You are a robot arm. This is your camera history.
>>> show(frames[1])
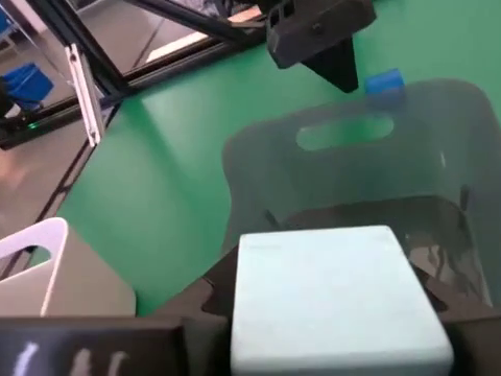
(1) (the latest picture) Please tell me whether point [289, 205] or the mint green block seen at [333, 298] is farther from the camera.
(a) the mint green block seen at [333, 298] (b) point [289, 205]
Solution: (b) point [289, 205]
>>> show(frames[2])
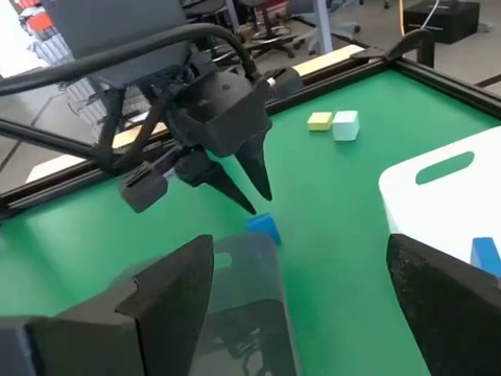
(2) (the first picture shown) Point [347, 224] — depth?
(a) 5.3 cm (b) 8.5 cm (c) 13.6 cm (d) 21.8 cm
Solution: (d) 21.8 cm
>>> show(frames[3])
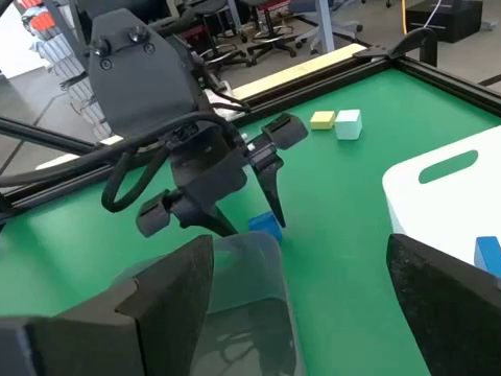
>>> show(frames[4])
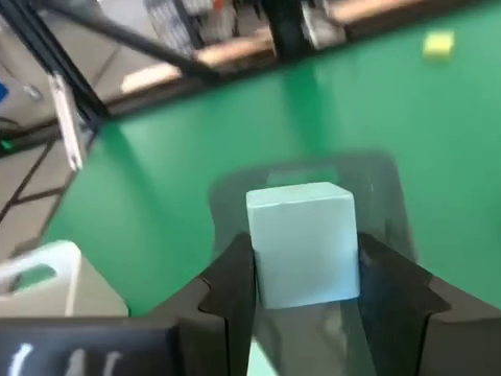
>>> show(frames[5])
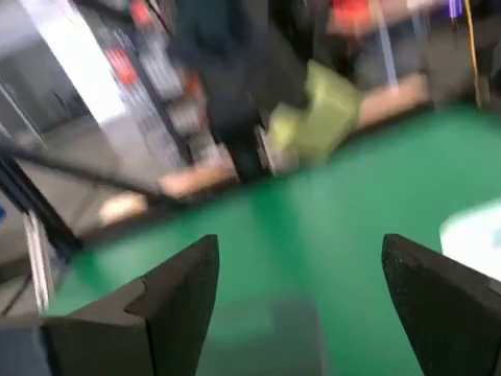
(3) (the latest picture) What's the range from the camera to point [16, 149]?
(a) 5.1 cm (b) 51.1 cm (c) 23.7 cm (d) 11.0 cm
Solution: (b) 51.1 cm
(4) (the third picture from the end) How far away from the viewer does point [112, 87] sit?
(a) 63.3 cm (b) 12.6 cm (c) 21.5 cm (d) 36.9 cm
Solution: (c) 21.5 cm
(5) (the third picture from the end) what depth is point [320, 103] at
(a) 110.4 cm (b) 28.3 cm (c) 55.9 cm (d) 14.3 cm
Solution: (c) 55.9 cm
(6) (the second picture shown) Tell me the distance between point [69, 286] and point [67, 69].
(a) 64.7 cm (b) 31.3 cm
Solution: (b) 31.3 cm
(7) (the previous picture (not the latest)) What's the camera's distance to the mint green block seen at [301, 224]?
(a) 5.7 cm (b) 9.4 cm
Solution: (b) 9.4 cm
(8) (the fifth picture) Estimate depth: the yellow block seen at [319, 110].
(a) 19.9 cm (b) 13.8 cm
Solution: (b) 13.8 cm
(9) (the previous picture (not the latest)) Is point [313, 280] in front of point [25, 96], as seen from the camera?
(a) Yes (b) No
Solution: (a) Yes
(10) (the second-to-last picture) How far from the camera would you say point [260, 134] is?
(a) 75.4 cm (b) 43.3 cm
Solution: (b) 43.3 cm
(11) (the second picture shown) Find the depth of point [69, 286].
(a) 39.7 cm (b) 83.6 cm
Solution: (a) 39.7 cm
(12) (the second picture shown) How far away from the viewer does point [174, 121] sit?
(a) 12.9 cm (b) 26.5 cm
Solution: (b) 26.5 cm
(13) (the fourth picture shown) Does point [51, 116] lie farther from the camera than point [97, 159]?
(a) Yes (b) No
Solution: (a) Yes
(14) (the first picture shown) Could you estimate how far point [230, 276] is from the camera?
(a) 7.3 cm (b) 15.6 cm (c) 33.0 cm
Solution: (a) 7.3 cm
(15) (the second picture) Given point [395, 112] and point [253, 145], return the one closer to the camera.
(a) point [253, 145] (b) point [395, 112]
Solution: (a) point [253, 145]
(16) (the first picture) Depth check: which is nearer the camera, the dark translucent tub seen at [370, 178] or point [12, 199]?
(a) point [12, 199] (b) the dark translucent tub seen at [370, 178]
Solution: (b) the dark translucent tub seen at [370, 178]
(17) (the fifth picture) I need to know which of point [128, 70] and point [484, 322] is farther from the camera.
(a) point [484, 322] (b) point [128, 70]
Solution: (b) point [128, 70]
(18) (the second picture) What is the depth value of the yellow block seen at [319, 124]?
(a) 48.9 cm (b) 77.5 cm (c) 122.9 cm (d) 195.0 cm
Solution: (a) 48.9 cm
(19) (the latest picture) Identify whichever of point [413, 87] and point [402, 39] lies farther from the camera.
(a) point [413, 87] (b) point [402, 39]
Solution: (b) point [402, 39]
